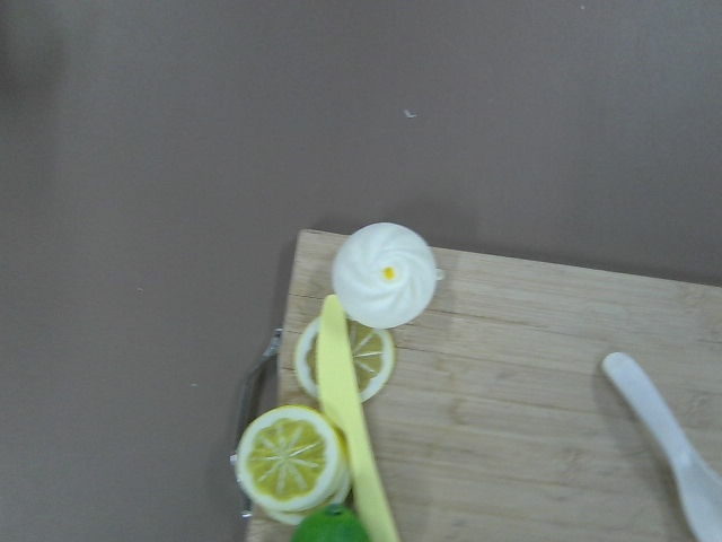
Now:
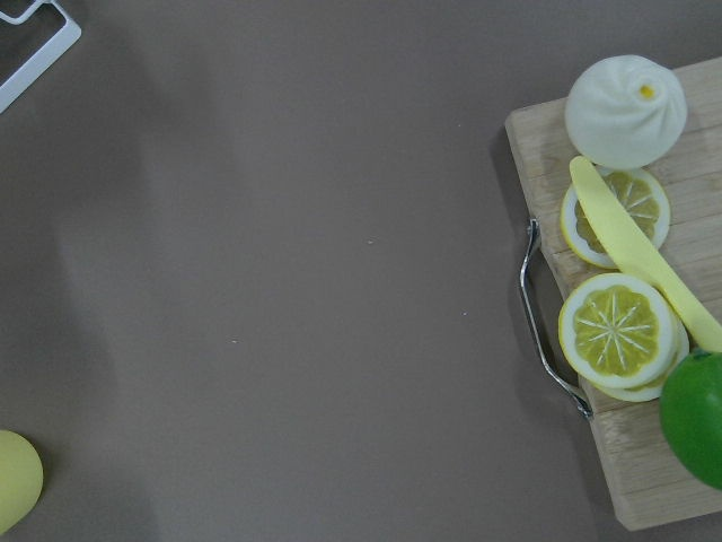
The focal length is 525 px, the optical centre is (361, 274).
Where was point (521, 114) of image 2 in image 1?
[309, 235]
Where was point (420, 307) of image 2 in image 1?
[155, 361]
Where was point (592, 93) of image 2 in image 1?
[353, 252]
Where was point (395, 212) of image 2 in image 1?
[171, 268]
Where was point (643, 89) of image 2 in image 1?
[387, 271]
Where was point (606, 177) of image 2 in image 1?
[351, 322]
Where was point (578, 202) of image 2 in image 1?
[317, 334]
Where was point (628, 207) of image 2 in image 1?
[357, 355]
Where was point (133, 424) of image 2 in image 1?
out of view
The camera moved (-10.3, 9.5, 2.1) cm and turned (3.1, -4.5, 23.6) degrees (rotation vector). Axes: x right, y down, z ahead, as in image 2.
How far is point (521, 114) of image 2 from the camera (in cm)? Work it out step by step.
Same point in image 1: (309, 235)
Lens distortion: small
Corrected for the turn = (309, 235) rotated by (-3.1, 4.5, -23.6) degrees = (344, 278)
Shift in x = 344 - 521 = -177 px
Pixels from centre = 344 - 361 = -17 px
Depth = (focal length * move right - pixels from centre * move ahead) / shift = (525 * (-10.3) - (-17) * 2.1) / (-177) = (-5407.5 - (-35.7)) / (-177) = -5371.8 / (-177) = 30.3 cm
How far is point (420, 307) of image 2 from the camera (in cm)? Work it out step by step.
Same point in image 1: (155, 361)
Lens distortion: small
Corrected for the turn = (155, 361) rotated by (-3.1, 4.5, -23.6) degrees = (254, 454)
Shift in x = 254 - 420 = -166 px
Pixels from centre = 254 - 361 = -107 px
Depth = (focal length * move right - pixels from centre * move ahead) / shift = (525 * (-10.3) - (-107) * 2.1) / (-166) = (-5407.5 - (-224.7)) / (-166) = -5182.8 / (-166) = 31.2 cm
